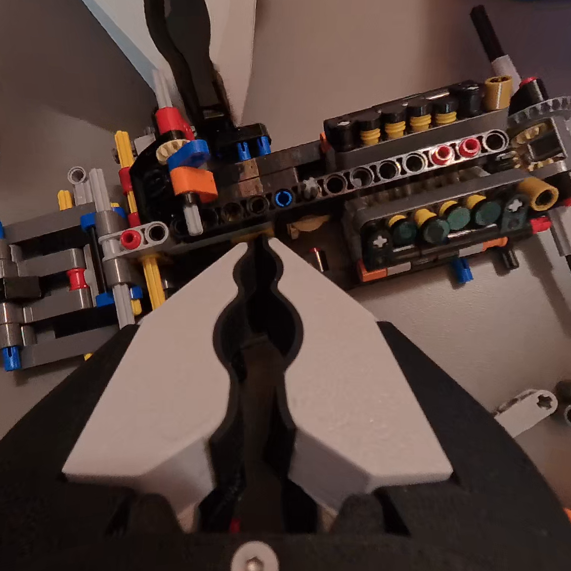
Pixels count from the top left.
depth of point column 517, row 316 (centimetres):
14.7
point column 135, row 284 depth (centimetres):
12.7
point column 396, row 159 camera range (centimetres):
12.7
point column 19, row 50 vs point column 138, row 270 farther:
point column 19, row 50
